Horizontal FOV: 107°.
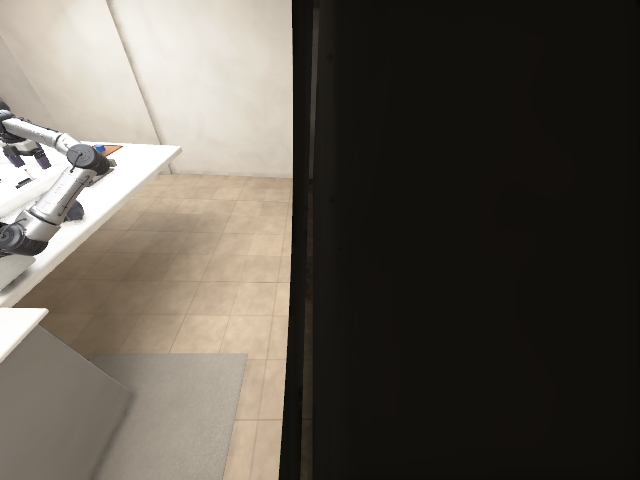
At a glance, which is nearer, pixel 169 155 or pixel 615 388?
pixel 615 388

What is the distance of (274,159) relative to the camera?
3413 mm

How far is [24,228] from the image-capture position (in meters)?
0.848

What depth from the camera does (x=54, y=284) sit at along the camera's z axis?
1958 millimetres

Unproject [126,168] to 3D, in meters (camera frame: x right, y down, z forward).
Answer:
(-1.427, -0.527, 1.754)

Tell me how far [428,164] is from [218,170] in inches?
151.66

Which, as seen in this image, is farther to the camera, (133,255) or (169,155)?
(133,255)

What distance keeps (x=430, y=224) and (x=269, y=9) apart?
10.834 ft

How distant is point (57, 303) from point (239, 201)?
1849mm

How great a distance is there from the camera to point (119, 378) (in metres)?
1.467

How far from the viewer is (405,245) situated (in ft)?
0.466

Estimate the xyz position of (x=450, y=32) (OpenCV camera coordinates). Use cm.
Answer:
(5.6, -8.9, 10.2)

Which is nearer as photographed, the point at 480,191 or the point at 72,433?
the point at 480,191

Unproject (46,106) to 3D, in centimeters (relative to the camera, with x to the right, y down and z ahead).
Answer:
(-329.2, -160.7, 286.2)

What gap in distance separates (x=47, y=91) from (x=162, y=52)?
1.488m

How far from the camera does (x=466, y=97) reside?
0.090 metres

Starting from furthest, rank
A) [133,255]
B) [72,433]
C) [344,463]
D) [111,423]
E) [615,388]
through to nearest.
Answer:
[133,255] > [111,423] > [72,433] > [344,463] > [615,388]

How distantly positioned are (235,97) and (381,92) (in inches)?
130.82

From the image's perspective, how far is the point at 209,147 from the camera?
3282 mm

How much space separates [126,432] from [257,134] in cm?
310.8

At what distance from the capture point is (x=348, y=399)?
306 mm

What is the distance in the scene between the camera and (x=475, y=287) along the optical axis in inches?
3.25

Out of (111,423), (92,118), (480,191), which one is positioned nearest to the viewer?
(480,191)
